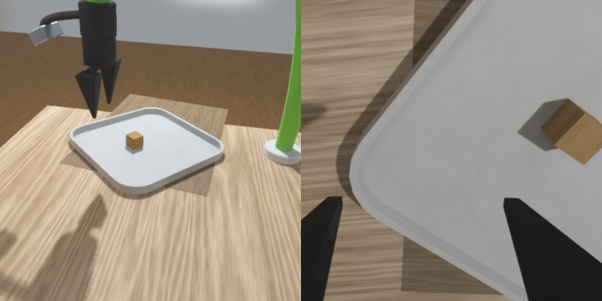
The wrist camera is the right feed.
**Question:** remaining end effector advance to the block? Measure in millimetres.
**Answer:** 116

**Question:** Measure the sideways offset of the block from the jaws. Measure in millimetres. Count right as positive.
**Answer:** 117

